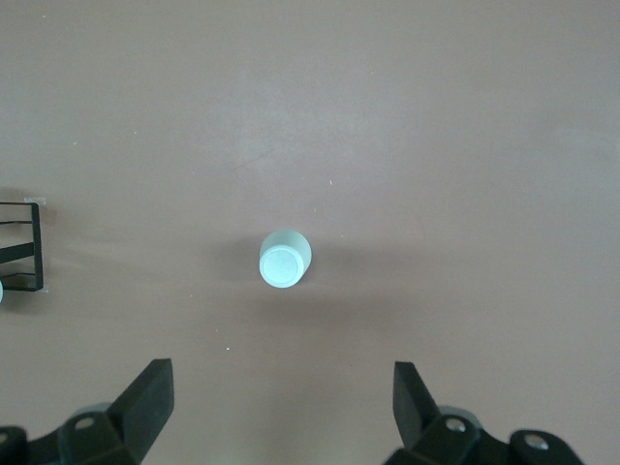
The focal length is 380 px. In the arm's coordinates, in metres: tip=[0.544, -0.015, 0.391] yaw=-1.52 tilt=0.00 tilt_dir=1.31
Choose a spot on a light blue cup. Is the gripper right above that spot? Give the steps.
Light blue cup: at (285, 249)
Going straight down, the gripper lands at: (302, 250)
Offset right in the picture ≈ -0.022 m
Offset up in the picture ≈ 0.006 m
Picture right, in the arm's axes = (cos(yaw), sin(yaw)) = (cos(-1.52), sin(-1.52)) = (0.051, -0.999)
Picture up, in the arm's axes = (-sin(yaw), cos(yaw)) = (0.999, 0.051)
Move = offset right × picture right + offset up × picture up = -0.022 × (0.051, -0.999) + 0.006 × (0.999, 0.051) = (0.005, 0.022) m
Target = tip + move = (0.544, -0.015) + (0.005, 0.022) = (0.549, 0.007) m
Distance to move = √(0.005² + 0.022²) = 0.023 m
Lined up (within 0.02 m)? 0.023 ≥ 0.02, so no
